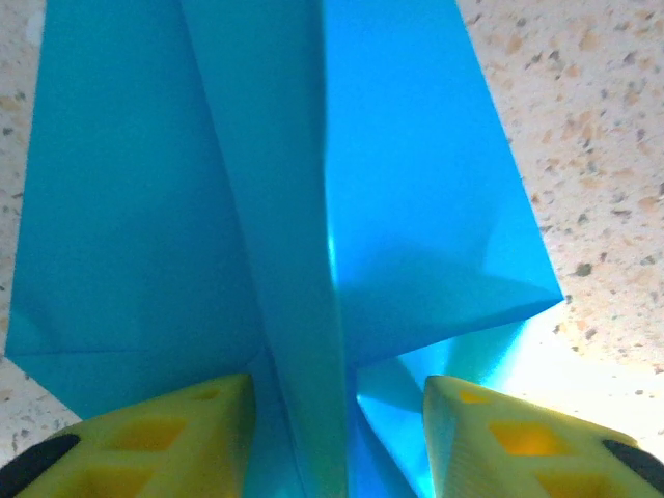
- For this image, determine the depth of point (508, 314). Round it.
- Depth: 10cm.
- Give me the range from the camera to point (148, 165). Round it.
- It's 9cm away.
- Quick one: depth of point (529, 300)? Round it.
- It's about 10cm away.
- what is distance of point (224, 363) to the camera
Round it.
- Looks like 10cm.
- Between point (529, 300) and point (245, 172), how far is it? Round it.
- approx 7cm
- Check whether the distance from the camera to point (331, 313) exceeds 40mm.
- Yes
